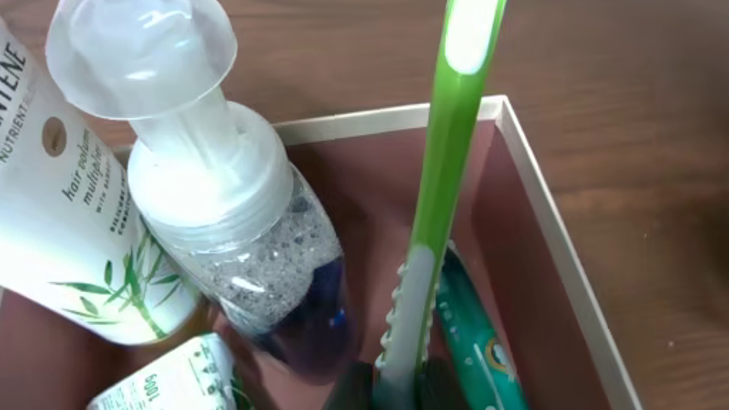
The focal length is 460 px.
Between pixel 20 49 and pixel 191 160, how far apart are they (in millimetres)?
62

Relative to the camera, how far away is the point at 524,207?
0.554 ft

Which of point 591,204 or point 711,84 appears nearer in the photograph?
point 591,204

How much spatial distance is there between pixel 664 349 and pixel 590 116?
0.149m

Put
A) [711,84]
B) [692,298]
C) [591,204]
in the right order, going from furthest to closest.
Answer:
[711,84], [591,204], [692,298]

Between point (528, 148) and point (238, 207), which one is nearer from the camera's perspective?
point (238, 207)

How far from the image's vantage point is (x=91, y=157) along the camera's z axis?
0.145 m

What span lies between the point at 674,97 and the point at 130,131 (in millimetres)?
354

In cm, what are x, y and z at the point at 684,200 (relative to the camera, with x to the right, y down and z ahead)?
(18.1, -0.3, 25.3)

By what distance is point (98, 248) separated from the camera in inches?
5.72

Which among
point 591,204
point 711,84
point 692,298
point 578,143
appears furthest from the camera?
point 711,84

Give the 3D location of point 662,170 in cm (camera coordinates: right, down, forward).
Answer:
(17.6, -2.1, 26.5)

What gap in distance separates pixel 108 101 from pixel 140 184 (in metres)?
0.029

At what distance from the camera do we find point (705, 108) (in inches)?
11.34

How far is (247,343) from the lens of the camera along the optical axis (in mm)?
219

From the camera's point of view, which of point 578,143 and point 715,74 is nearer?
point 578,143

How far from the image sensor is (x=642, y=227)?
9.65 inches

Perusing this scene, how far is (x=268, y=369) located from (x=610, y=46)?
310 mm

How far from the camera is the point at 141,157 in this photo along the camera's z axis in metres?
0.116

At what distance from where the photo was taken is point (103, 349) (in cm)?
20.8

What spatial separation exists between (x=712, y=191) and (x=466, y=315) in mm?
171

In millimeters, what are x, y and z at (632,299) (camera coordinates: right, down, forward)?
(135, 48, 224)

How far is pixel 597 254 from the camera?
0.239m
